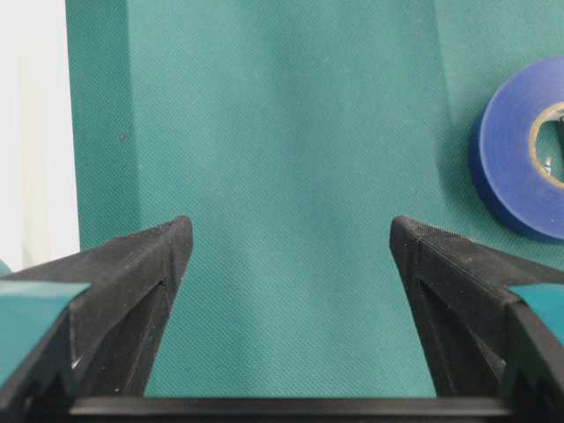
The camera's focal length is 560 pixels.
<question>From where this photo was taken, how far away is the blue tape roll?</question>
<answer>219 millimetres</answer>
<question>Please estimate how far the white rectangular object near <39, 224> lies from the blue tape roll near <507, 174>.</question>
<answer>197 millimetres</answer>
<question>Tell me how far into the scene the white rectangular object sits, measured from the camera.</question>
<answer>245 millimetres</answer>
